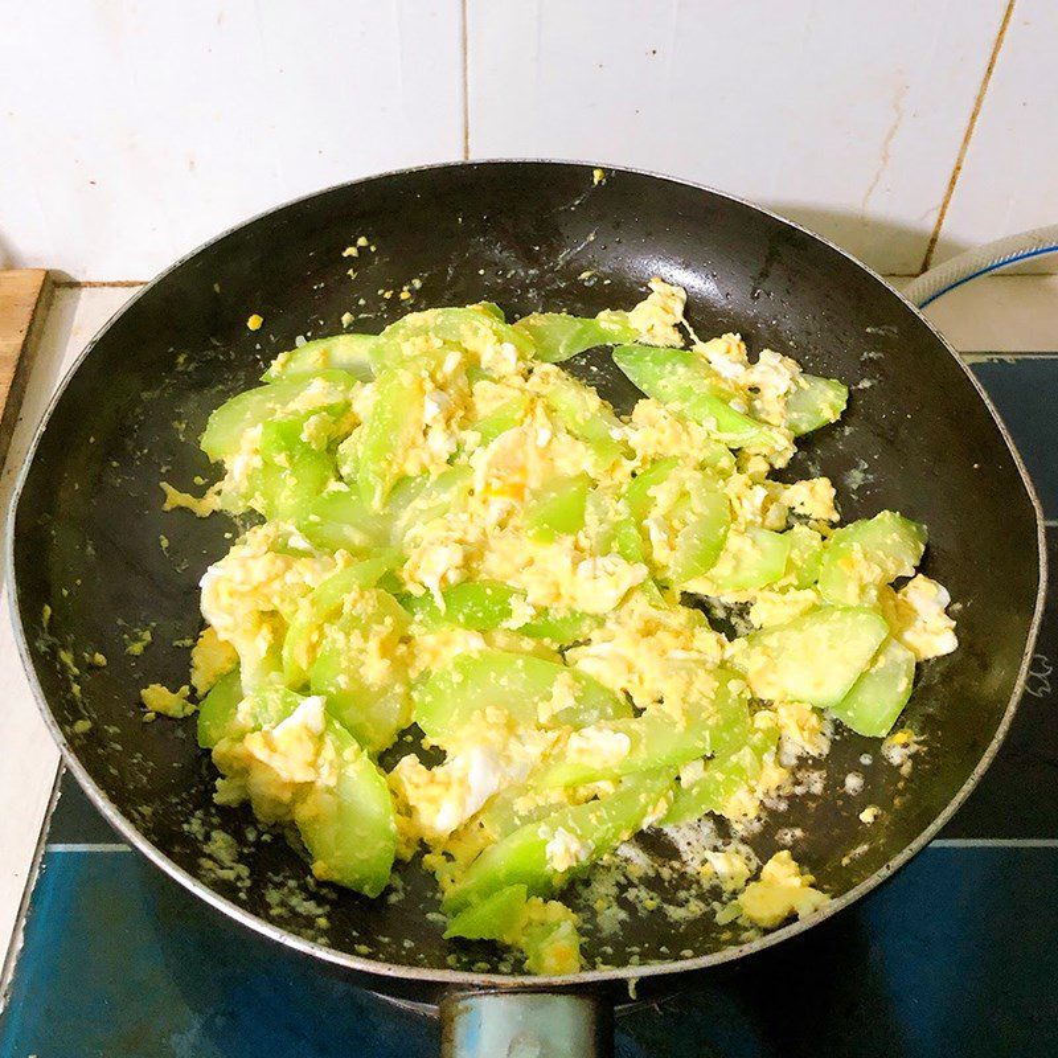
So is the cooked vegetable piece seen at (568,832) further from the camera than 0.6 m, would you say? (yes/no)
No.
Check: the spot at (656,894) nearer than 0.8 m to camera? (yes/no)
Yes.
depth of the spot at (17,716)
Approx. 0.429 m.
Under 0.2 m from the camera, the spot at (373,642)? (yes/no)
No.
